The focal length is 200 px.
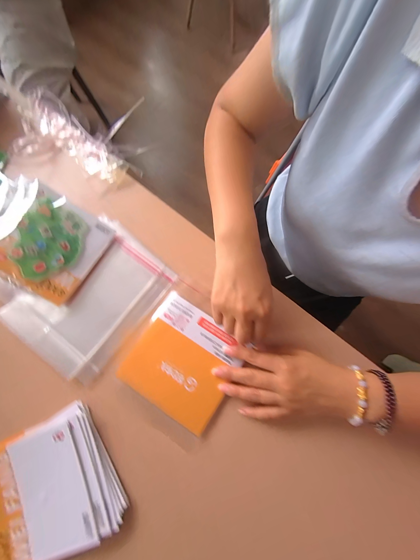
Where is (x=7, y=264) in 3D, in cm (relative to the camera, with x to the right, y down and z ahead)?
(-28.3, -2.1, 28.5)

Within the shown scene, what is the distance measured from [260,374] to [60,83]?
1.240m

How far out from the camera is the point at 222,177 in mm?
251

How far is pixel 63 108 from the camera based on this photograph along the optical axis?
36.2 cm

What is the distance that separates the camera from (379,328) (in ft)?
3.388

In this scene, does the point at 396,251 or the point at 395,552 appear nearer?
the point at 396,251

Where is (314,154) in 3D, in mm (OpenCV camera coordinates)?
(107, -128, 208)

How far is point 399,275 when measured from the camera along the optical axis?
0.217 meters

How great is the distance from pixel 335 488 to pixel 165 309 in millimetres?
728

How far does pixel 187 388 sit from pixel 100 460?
0.142 m

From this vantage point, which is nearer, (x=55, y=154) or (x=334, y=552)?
(x=55, y=154)

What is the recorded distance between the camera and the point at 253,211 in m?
0.245

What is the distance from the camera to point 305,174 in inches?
8.99

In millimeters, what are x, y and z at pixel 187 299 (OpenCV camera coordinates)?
(-32, 28, 289)

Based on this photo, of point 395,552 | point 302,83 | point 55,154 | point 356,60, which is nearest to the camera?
point 356,60

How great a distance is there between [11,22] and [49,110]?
73.1cm

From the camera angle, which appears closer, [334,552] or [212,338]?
[212,338]

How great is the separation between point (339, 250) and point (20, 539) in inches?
20.59

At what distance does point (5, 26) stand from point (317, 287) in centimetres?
124.5

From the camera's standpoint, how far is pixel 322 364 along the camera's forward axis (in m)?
0.240

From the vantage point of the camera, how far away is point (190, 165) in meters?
1.191

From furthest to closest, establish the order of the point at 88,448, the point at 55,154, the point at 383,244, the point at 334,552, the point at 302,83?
the point at 334,552
the point at 55,154
the point at 88,448
the point at 383,244
the point at 302,83

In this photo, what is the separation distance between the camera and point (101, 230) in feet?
1.004
